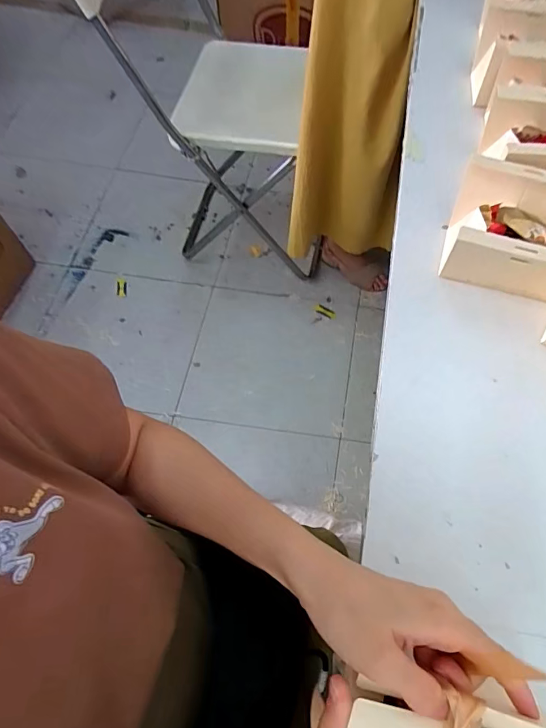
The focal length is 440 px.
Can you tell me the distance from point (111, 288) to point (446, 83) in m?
1.039

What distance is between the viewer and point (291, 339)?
1310 mm

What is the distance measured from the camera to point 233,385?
1.237 m

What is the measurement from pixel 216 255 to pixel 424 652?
135.6 cm

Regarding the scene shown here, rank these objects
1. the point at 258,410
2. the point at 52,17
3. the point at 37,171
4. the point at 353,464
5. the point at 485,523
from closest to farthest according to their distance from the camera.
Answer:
the point at 485,523
the point at 353,464
the point at 258,410
the point at 37,171
the point at 52,17

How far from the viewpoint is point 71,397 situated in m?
0.327

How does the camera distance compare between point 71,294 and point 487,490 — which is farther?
point 71,294

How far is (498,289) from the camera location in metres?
0.453

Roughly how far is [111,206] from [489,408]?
1.449 meters

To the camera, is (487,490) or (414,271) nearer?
(487,490)

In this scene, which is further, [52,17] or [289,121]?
[52,17]

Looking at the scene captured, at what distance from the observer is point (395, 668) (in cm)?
19.9

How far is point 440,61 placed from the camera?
0.690 metres

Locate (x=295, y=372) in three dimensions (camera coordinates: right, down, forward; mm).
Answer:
(77, 46, 1249)

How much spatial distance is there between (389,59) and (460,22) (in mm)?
233

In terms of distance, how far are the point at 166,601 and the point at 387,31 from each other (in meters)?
1.051

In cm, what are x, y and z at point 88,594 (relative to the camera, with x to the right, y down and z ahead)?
(-11.2, 14.6, 26.7)

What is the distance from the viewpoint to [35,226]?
1.559 metres

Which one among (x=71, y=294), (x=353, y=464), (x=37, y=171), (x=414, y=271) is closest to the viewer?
(x=414, y=271)

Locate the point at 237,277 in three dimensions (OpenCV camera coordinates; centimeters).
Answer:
(-8.8, -22.9, 141.7)

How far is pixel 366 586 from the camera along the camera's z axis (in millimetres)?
239

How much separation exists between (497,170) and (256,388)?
2.803ft

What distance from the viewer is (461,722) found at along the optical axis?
19.8cm
